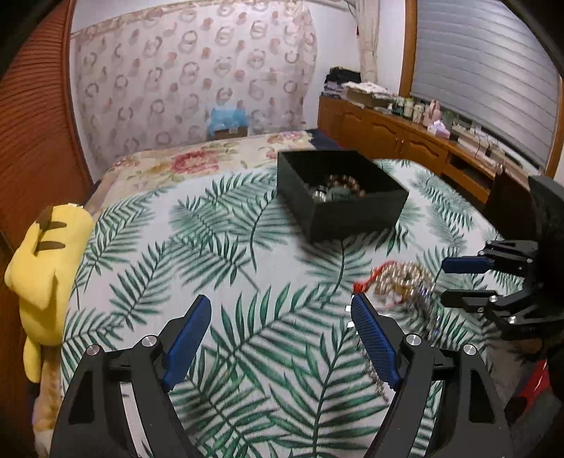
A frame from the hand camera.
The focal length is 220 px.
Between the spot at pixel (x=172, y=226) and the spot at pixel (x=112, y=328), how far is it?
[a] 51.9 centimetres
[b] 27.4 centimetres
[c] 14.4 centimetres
c
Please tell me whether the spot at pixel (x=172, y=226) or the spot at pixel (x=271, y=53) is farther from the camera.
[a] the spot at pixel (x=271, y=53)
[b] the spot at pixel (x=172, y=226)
a
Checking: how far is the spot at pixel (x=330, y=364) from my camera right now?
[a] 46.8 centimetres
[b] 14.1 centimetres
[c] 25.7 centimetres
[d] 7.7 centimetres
b
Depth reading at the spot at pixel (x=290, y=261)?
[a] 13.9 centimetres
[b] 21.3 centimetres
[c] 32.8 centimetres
b
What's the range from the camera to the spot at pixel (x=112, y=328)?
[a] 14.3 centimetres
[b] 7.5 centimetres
a
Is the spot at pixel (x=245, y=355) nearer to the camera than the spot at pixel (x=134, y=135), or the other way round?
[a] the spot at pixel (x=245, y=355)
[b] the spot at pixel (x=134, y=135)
a
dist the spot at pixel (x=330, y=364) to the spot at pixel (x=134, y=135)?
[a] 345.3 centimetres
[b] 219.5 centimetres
b
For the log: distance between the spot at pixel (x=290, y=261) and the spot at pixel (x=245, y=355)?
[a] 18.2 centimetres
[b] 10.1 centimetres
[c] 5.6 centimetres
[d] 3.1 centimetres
b
